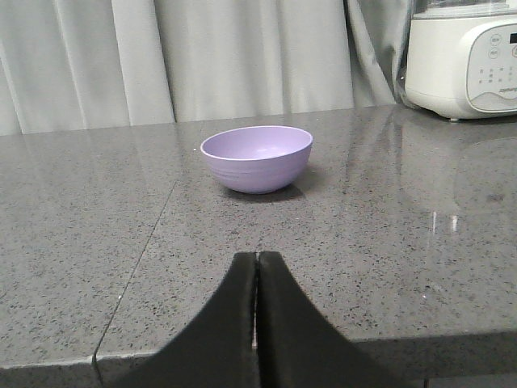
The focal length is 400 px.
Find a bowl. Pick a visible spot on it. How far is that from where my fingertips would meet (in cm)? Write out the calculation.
Where the fingertips would meet: pixel (259, 282), depth ≈ 12.0 cm
Bowl: pixel (241, 149), depth ≈ 53.3 cm
Ahead = object depth - fingertip depth = 53.3 - 12.0 = 41.3 cm
Right of the fingertips ≈ -2.3 cm
Down from the fingertips ≈ -7.3 cm
Straight-line distance = sqrt(ahead^2 + right^2 + down^2) = sqrt(41.3^2 + (-2.3)^2 + (-7.3)^2) = 42.0 cm
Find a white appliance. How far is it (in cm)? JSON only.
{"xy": [462, 50], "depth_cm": 62.0}
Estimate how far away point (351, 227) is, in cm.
38.8
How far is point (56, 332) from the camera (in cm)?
28.6
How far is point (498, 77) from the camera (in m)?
0.62
